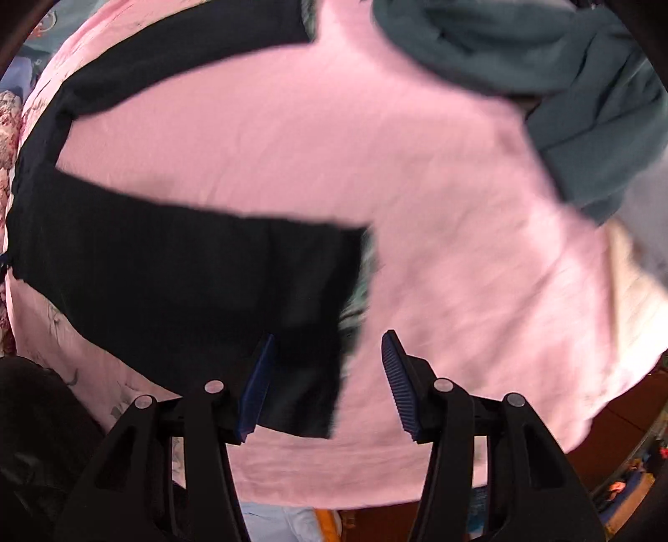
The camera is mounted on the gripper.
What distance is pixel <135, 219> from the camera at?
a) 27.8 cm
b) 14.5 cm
b

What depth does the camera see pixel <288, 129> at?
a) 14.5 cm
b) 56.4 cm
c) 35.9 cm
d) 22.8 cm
a

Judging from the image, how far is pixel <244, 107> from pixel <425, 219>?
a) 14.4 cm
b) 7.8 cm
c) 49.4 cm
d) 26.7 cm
a

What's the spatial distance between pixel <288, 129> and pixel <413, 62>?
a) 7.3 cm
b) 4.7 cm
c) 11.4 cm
c

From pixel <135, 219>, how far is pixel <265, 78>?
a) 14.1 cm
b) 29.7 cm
a

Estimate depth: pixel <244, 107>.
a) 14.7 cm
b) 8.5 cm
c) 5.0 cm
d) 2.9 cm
a

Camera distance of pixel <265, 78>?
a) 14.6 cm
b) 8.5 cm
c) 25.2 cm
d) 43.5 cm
a

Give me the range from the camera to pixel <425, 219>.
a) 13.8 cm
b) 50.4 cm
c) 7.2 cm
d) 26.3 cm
a

